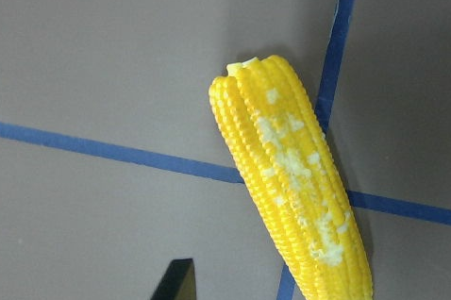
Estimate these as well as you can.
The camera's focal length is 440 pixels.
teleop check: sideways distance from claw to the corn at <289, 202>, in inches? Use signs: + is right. -0.6
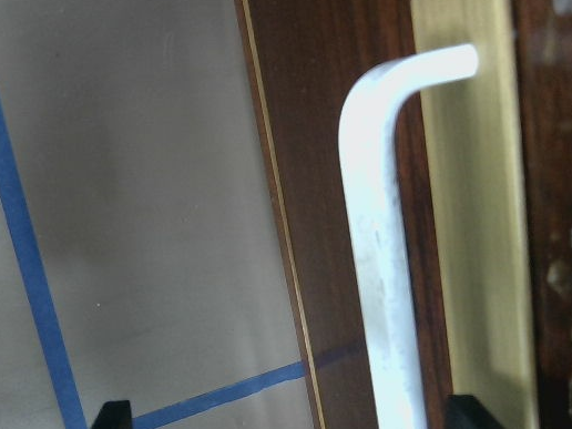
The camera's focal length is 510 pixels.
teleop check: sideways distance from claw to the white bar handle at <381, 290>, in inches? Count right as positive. 0.8
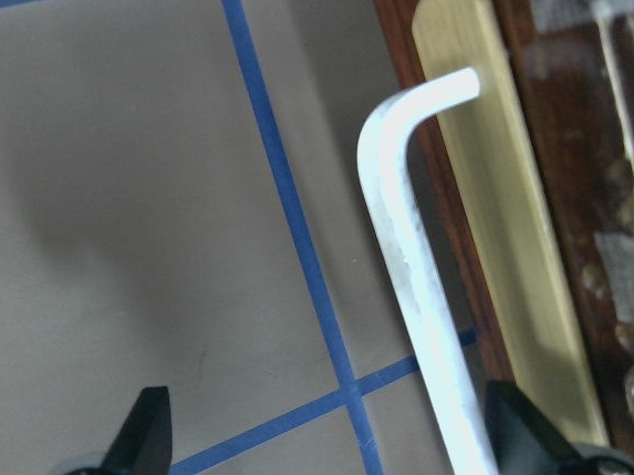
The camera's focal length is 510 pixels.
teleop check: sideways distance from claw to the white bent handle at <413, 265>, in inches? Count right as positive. 0.9
